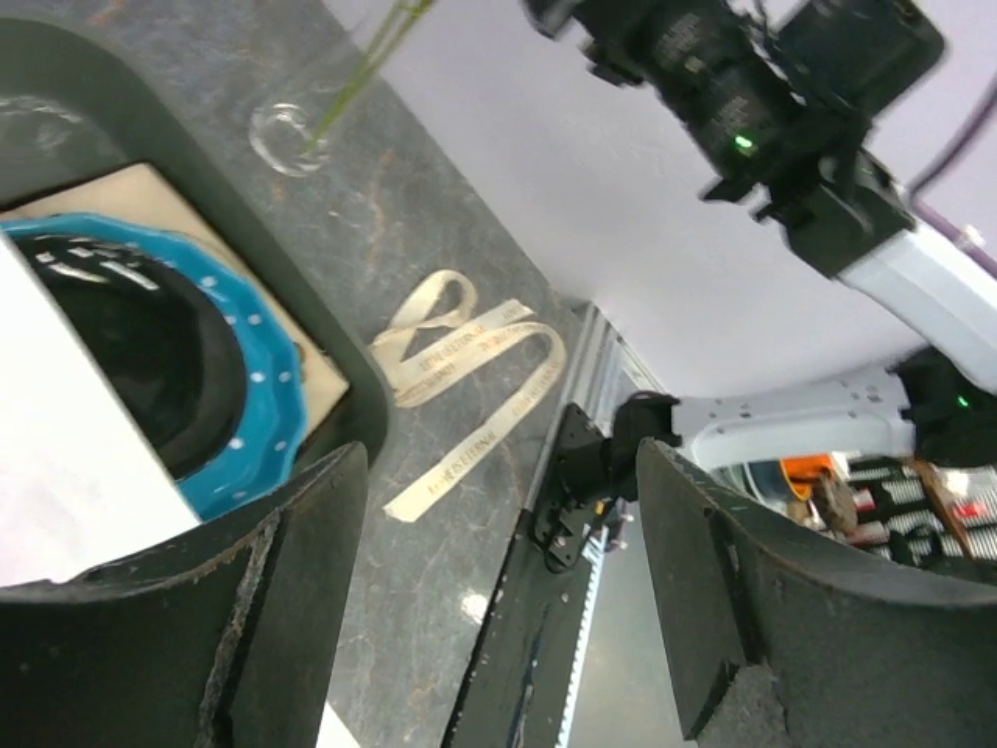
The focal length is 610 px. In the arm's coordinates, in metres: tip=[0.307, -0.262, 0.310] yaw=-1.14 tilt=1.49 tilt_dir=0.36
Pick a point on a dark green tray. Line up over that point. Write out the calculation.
Dark green tray: pixel (53, 69)
Going straight down, the gripper lands at: (120, 629)
Offset right in the picture ~ -0.150 m
Offset up in the picture ~ 0.302 m
Picture right, in the arm's axes = (cos(yaw), sin(yaw)) = (cos(-1.14), sin(-1.14)) = (0.418, -0.909)
Picture up, in the arm's axes = (-sin(yaw), cos(yaw)) = (0.909, 0.418)
Move = offset right * picture right + offset up * picture up = -0.150 * (0.418, -0.909) + 0.302 * (0.909, 0.418) = (0.212, 0.263) m
New position = tip + move = (0.307, -0.262) + (0.212, 0.263) = (0.519, 0.001) m
Distance to move = sqrt(0.212**2 + 0.263**2) = 0.338 m
Lined up already (within 0.02 m)? 0.338 >= 0.02, so no
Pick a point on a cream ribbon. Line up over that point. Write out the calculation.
Cream ribbon: pixel (424, 374)
Going straight down, the gripper lands at: (120, 629)
Offset right in the picture ~ 0.186 m
Offset up in the picture ~ 0.254 m
Picture right, in the arm's axes = (cos(yaw), sin(yaw)) = (cos(-1.14), sin(-1.14)) = (0.418, -0.909)
Picture up, in the arm's axes = (-sin(yaw), cos(yaw)) = (0.909, 0.418)
Move = offset right * picture right + offset up * picture up = 0.186 * (0.418, -0.909) + 0.254 * (0.909, 0.418) = (0.309, -0.063) m
New position = tip + move = (0.307, -0.262) + (0.309, -0.063) = (0.616, -0.325) m
Distance to move = sqrt(0.309**2 + (-0.063)**2) = 0.315 m
Lined up already (within 0.02 m)? 0.315 >= 0.02, so no
